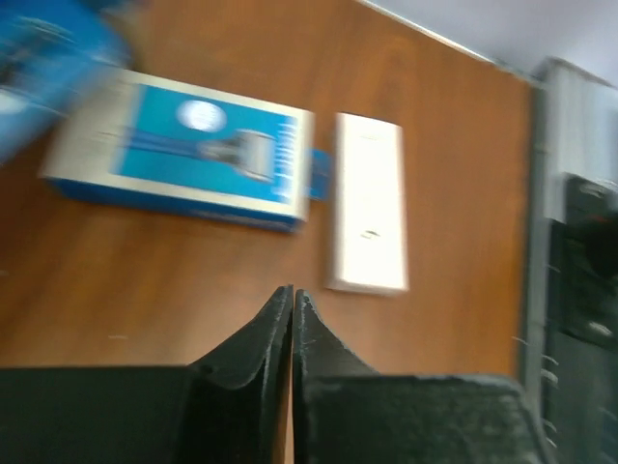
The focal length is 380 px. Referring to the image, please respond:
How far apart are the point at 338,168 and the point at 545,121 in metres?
0.339

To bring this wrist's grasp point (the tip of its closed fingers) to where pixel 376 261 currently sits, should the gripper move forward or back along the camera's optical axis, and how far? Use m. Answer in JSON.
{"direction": "forward", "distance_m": 0.166}

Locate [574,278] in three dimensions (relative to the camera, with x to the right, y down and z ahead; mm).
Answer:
(277, 47, 398)

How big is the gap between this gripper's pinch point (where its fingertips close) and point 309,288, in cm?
18.0

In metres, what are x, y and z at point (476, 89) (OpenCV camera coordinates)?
(0.208, -0.188, 0.481)

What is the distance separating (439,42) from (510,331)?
1.227ft

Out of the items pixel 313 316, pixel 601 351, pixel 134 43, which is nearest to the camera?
pixel 313 316

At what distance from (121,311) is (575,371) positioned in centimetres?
41.8

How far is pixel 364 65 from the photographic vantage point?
1.446 feet

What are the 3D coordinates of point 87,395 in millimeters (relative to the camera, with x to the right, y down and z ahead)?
(-19, 14, 32)

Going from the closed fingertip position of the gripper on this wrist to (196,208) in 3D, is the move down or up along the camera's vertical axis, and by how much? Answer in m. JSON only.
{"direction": "up", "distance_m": 0.046}

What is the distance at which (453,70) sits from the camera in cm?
48.2

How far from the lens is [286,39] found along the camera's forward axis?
42.2cm

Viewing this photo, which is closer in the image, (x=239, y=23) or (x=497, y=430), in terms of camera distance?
(x=497, y=430)

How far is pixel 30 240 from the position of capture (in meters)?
0.281

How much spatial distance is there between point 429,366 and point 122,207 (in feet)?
0.971

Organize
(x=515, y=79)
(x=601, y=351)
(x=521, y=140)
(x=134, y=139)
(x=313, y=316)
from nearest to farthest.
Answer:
(x=313, y=316) < (x=134, y=139) < (x=601, y=351) < (x=521, y=140) < (x=515, y=79)

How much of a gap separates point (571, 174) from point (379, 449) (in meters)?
0.539

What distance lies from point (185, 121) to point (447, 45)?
374 millimetres

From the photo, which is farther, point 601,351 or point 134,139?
point 601,351

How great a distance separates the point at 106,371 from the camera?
0.110 feet

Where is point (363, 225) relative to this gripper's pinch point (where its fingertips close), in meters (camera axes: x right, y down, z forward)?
(0.049, -0.032, 0.175)

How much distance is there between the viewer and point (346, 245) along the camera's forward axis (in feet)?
1.025

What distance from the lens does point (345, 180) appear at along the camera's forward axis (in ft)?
1.097

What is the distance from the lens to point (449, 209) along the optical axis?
1.313 feet

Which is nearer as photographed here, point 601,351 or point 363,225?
point 363,225

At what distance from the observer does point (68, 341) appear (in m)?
0.265
